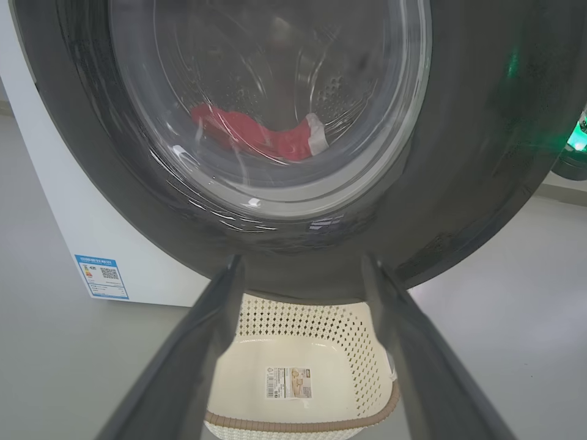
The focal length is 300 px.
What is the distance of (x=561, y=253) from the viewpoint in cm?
96.1

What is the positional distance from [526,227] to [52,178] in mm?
1376

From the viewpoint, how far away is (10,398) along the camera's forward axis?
43.2 centimetres

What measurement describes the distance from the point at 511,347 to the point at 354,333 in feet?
1.32

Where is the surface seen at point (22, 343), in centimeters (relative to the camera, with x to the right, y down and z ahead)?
(-47.0, 21.4, 50.4)

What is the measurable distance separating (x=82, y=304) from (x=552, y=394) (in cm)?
96.0

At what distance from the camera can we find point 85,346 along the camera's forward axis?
1.693 ft

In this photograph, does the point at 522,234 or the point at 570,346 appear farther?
the point at 522,234

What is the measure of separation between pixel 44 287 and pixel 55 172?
333 mm

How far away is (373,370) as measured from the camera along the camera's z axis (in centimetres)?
45.4

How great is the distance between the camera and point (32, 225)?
29.03 inches

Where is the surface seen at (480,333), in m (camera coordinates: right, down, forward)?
(0.430, 0.263, 0.651)

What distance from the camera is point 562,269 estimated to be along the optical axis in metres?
0.89

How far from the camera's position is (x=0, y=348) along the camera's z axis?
0.49 m

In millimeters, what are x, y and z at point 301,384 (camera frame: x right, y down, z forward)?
(14, 290, 507)

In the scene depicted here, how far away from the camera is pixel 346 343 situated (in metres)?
0.55

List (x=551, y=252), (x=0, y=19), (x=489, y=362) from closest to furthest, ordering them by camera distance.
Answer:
1. (x=0, y=19)
2. (x=489, y=362)
3. (x=551, y=252)

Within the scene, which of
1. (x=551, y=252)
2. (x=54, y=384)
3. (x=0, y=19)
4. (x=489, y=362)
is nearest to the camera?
(x=0, y=19)

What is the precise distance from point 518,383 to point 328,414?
412mm

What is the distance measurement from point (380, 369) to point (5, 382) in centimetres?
58.7

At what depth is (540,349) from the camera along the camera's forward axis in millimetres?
636

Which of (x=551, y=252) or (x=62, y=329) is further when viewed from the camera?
(x=551, y=252)

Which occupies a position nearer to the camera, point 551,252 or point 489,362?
point 489,362
